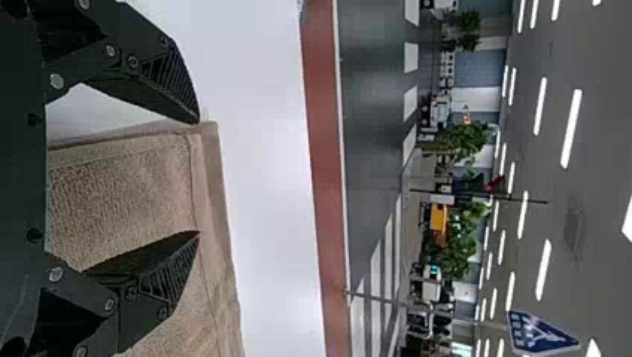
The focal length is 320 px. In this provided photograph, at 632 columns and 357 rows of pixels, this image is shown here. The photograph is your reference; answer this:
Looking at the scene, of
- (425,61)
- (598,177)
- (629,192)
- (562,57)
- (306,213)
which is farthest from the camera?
(425,61)

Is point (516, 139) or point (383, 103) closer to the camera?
point (383, 103)

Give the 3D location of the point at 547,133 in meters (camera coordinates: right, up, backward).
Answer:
(4.693, 0.894, -6.481)

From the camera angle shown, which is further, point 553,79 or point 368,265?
point 553,79

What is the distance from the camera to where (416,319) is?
25.342ft

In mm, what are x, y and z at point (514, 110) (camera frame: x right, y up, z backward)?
(6223, 2082, -10030)

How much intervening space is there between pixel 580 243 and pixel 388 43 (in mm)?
3887

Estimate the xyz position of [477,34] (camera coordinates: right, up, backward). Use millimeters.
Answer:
(6259, 5526, -12409)

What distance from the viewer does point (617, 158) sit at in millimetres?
3673

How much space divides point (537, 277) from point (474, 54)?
32.137ft

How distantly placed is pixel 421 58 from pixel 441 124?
199.5 centimetres

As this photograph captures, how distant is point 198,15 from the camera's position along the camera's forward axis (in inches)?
9.96

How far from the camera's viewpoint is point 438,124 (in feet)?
29.312

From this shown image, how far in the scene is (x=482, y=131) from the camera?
8772 mm

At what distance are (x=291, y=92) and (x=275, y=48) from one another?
57mm

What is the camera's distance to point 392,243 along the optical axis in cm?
602.6

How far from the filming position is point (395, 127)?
5.533 metres

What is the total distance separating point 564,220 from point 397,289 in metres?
3.274

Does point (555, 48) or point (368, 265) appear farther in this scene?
point (555, 48)

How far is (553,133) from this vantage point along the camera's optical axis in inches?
238.19

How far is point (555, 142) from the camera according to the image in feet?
19.486

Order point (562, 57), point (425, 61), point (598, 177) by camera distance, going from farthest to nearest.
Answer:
point (425, 61) > point (562, 57) > point (598, 177)

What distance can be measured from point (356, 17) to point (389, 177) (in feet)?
9.218
